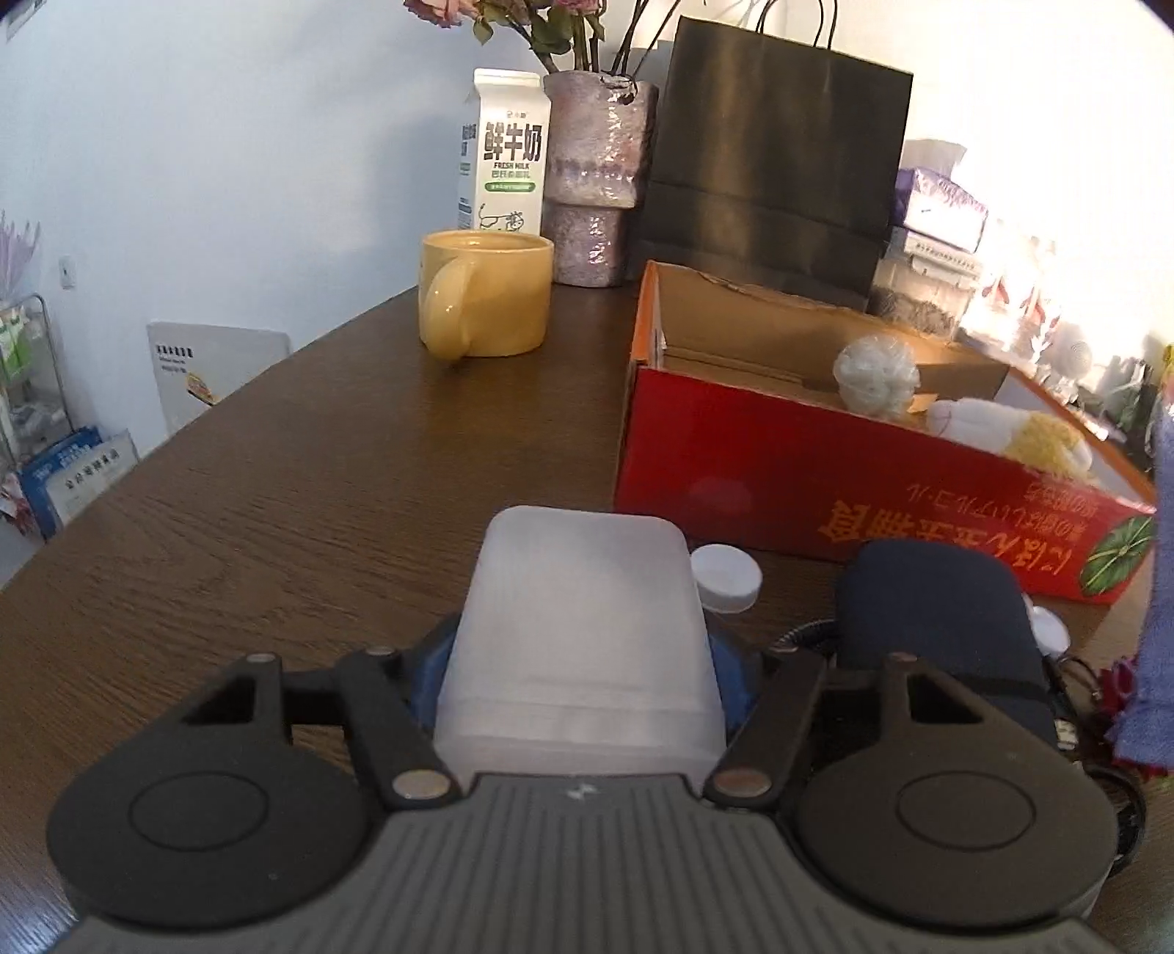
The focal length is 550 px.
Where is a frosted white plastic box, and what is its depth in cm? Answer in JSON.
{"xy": [580, 588], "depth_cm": 13.5}
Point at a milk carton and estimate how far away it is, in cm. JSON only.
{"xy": [511, 151], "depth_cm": 45.3}
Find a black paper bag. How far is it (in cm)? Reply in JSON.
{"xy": [771, 147], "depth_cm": 45.6}
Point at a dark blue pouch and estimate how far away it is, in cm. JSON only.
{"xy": [932, 617], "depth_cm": 13.5}
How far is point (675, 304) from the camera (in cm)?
38.6
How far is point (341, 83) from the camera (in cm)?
56.4
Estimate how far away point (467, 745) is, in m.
0.094
